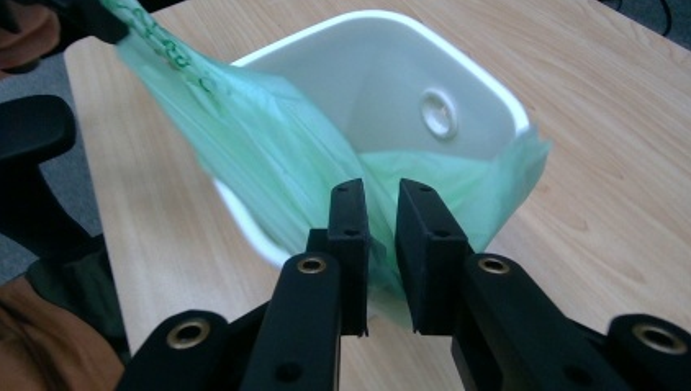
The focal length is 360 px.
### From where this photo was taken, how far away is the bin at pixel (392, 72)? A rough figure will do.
21 cm

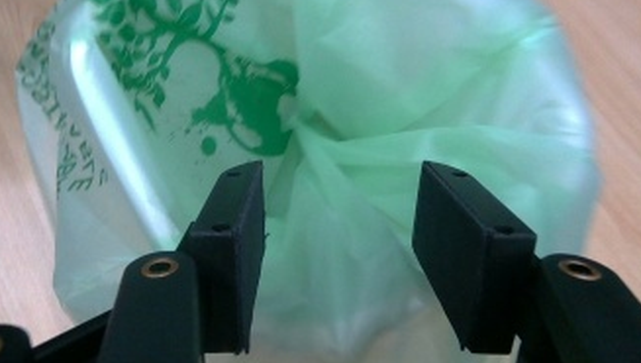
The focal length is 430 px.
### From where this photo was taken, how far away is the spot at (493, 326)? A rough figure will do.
8 cm

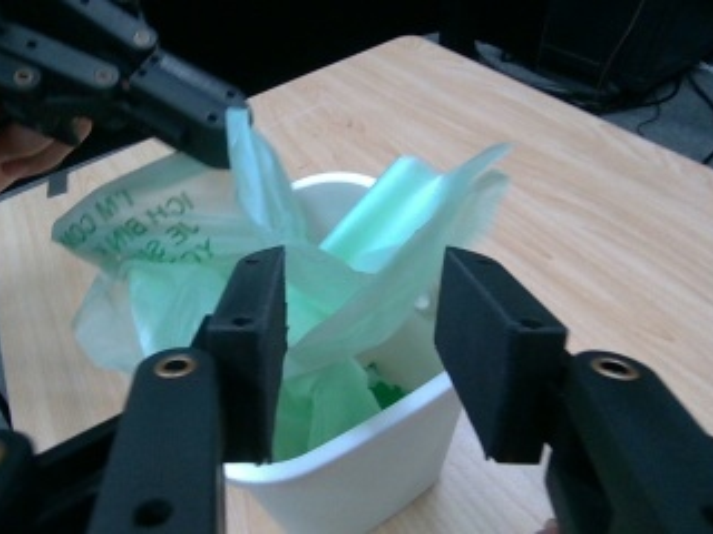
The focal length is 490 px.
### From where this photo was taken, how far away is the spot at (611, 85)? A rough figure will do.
157 cm

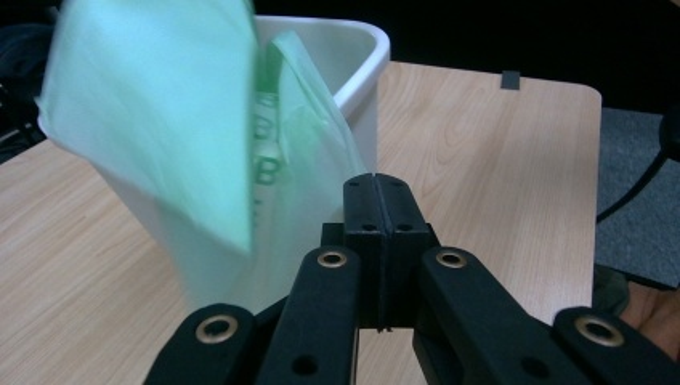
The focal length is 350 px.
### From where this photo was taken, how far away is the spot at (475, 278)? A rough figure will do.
7 cm

